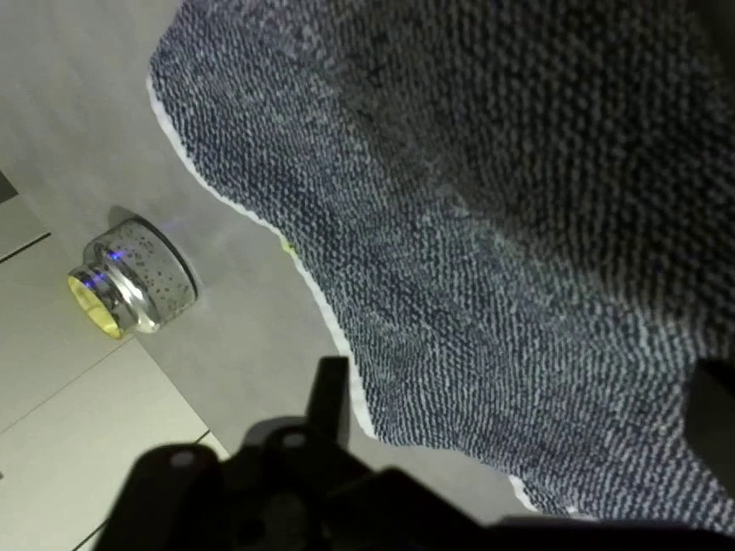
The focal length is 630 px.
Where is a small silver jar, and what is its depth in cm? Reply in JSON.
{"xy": [141, 272], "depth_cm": 44.5}
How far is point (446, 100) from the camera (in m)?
0.175
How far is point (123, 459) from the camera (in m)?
1.879
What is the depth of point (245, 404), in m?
0.581
